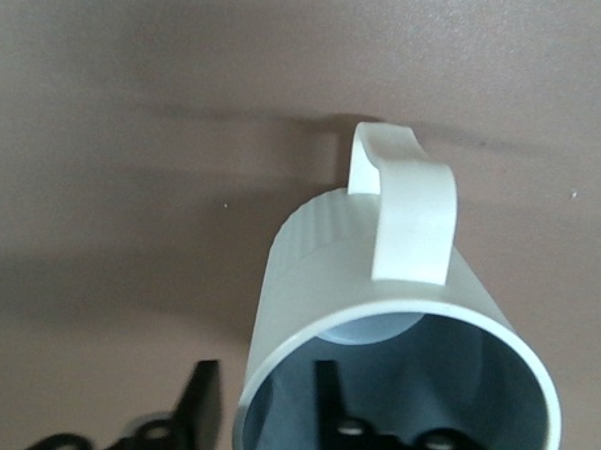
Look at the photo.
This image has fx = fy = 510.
Of the surface at x=19, y=432 and the surface at x=165, y=193, the one farther from the camera is the surface at x=19, y=432.
The range from the camera to the surface at x=129, y=164 is 20 centimeters.
From the lens, the surface at x=253, y=42 is about 19 centimeters away.
The range from the camera to the surface at x=4, y=36 is 19 centimeters.
The estimated distance from the surface at x=165, y=193 to the surface at x=19, y=432 is 15 centimeters.
